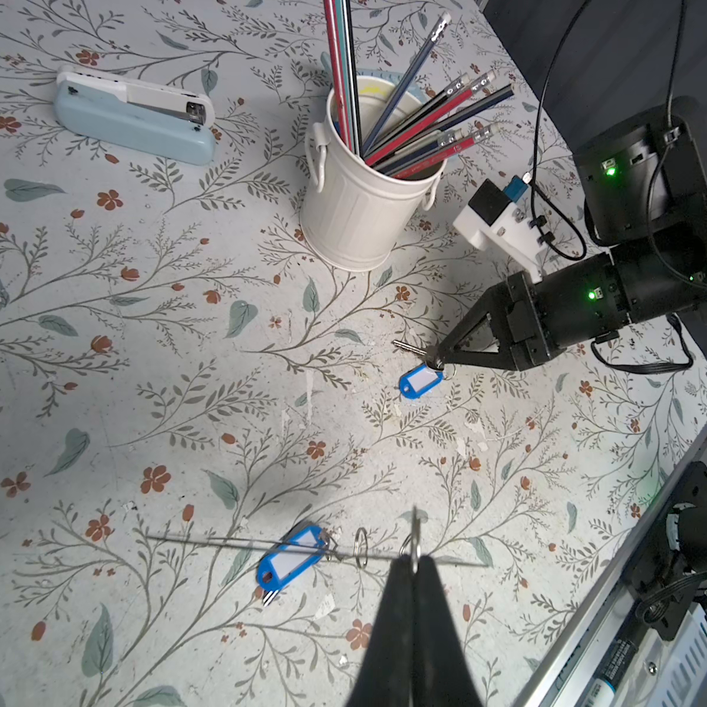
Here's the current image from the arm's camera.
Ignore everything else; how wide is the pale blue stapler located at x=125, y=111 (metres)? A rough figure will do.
About 0.05 m.
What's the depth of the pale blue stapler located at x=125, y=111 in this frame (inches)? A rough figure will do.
Around 12 in.
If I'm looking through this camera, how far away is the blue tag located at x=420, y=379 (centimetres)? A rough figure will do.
It's roughly 37 cm from the lens.
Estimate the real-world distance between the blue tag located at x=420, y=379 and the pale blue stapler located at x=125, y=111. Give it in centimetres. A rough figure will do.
Close to 30 cm.
